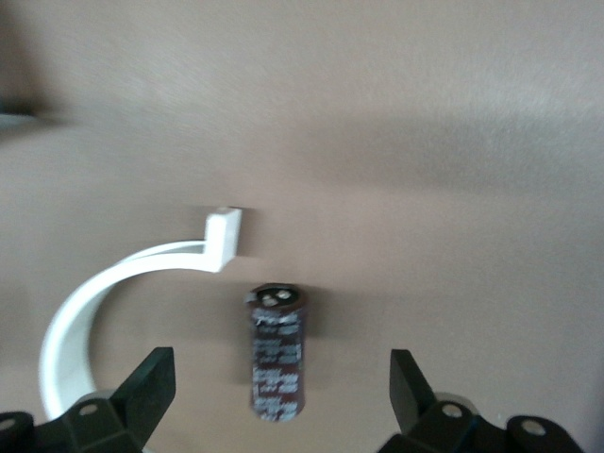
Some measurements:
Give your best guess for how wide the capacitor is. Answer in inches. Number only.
1.0
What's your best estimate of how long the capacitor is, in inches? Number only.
2.6
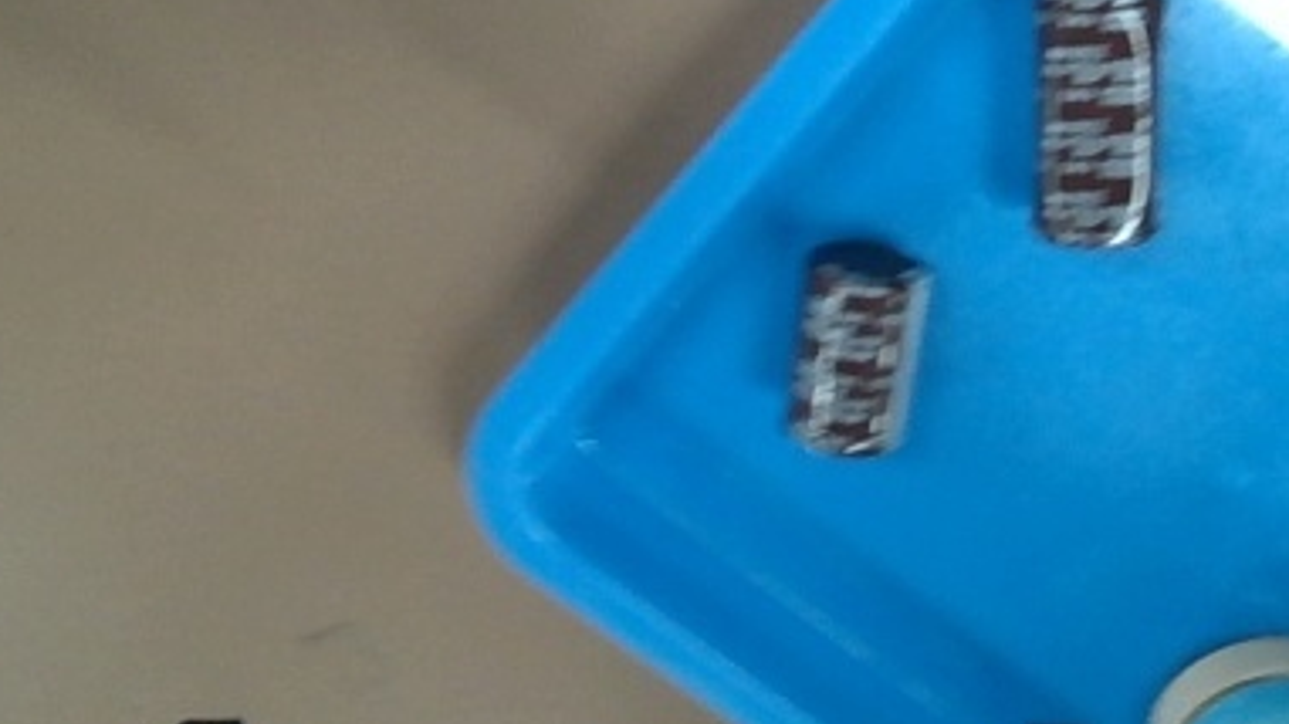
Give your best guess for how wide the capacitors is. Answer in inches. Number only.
1.1
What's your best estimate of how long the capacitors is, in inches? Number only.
2.0
